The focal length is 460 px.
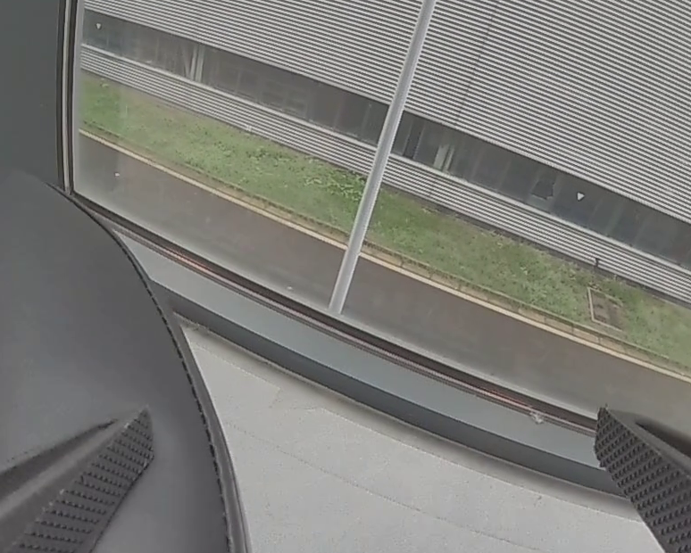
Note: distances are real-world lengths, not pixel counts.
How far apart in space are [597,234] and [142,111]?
663mm

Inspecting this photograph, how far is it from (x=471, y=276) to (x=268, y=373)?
1.037ft

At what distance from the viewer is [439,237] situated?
1.924 ft

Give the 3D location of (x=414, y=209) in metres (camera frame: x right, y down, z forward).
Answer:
(0.088, -0.084, 0.577)

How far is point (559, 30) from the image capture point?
414 millimetres

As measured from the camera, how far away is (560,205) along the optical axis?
1.684 ft

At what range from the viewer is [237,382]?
25.36 inches

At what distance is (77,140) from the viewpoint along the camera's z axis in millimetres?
719

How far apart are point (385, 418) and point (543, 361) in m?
0.24

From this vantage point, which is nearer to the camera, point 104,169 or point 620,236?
point 620,236

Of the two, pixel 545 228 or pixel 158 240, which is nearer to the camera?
pixel 545 228

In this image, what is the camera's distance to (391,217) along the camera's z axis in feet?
1.95

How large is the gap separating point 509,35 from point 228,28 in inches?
13.86

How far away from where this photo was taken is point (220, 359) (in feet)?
2.19

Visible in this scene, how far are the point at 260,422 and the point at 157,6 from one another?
58.4 centimetres

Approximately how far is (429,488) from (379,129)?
0.46 meters

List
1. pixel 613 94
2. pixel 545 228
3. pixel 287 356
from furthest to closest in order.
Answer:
pixel 287 356
pixel 545 228
pixel 613 94

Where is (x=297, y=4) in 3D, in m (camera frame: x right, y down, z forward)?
(-0.061, -0.322, 0.491)

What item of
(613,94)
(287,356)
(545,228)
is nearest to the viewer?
(613,94)

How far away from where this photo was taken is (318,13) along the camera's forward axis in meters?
0.49

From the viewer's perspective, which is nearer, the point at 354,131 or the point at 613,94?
the point at 613,94

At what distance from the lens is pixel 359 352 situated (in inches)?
26.86

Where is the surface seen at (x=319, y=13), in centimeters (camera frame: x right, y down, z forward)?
(-3.4, -30.8, 48.9)
